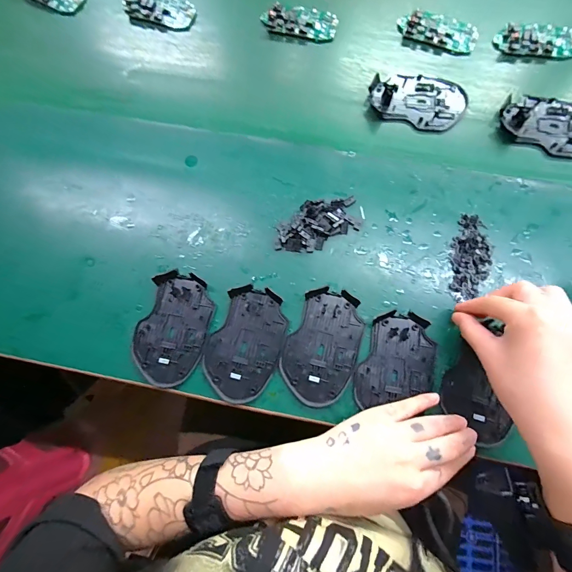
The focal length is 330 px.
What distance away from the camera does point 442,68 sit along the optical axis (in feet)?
1.36

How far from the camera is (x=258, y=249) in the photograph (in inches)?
14.57

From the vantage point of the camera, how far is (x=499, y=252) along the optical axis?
0.36 meters

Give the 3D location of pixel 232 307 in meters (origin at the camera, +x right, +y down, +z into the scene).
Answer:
(-0.057, 0.022, 0.354)

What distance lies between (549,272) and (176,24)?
0.55 meters

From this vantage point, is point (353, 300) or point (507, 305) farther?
point (353, 300)

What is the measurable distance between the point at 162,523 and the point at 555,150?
1.837 ft

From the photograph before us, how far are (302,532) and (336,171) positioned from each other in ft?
1.14

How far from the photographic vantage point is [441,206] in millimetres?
369

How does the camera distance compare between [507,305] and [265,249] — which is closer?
[507,305]

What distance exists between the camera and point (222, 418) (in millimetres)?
517

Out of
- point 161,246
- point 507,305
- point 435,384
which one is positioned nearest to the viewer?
point 507,305

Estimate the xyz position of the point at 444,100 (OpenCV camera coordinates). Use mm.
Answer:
(191, -225, 402)

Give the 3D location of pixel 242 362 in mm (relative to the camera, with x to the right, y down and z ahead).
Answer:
(-45, 79, 342)

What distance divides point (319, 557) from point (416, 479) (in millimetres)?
93

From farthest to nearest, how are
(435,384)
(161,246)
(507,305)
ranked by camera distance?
(161,246)
(435,384)
(507,305)

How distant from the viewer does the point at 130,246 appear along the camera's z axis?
1.222ft

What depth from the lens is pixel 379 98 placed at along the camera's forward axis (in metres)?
0.41

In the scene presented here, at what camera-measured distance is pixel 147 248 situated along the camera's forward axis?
372 millimetres

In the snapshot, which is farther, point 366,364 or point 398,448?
point 366,364

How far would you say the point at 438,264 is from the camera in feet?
1.17

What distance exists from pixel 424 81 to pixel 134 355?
46.7cm

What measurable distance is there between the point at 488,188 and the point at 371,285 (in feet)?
0.57
